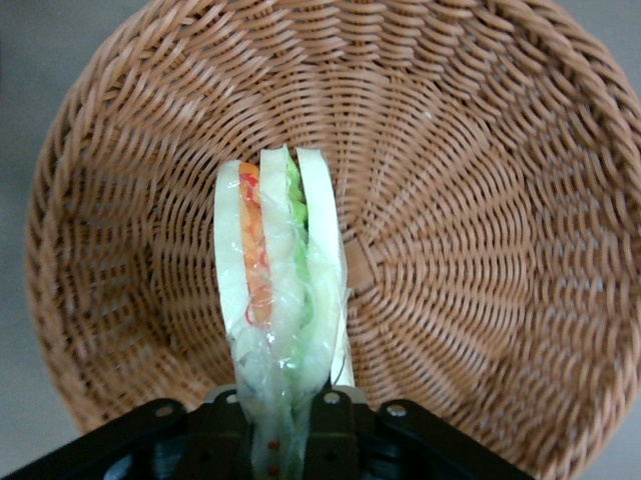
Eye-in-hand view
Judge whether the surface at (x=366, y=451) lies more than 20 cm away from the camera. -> Nope
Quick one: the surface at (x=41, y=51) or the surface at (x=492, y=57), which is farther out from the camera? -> surface at (x=41, y=51)
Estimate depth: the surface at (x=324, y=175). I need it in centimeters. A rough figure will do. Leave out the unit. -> 17
